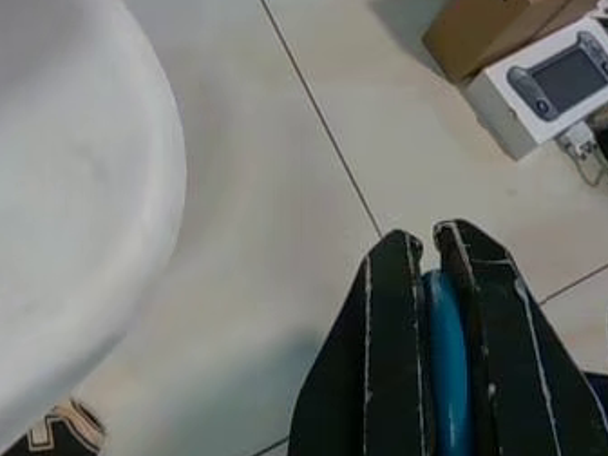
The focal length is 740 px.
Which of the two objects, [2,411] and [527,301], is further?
[2,411]

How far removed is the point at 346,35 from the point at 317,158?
181mm

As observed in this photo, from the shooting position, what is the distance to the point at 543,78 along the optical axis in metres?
0.936

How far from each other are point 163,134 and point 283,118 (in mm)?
483

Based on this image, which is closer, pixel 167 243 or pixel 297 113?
pixel 167 243

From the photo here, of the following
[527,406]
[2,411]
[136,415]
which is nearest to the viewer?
[527,406]

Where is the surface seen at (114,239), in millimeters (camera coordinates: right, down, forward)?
(-93, 5, 378)

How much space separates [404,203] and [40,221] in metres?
0.567

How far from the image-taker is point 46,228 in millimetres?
369

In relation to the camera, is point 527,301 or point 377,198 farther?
point 377,198

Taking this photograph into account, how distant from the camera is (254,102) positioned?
0.864 metres

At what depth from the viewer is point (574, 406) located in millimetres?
71

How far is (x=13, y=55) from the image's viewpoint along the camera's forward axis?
38.0 cm

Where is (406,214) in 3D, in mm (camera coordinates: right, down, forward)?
(122, -17, 875)

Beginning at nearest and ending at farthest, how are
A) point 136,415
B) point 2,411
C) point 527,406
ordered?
point 527,406
point 2,411
point 136,415

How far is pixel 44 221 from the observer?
370 millimetres

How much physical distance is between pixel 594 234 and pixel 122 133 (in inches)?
28.90

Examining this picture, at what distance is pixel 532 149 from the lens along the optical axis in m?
0.912

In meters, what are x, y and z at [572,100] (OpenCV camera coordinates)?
(0.357, -0.169, 0.940)

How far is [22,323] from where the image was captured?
0.358 metres

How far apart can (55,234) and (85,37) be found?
10.4cm

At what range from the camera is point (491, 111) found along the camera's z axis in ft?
3.062
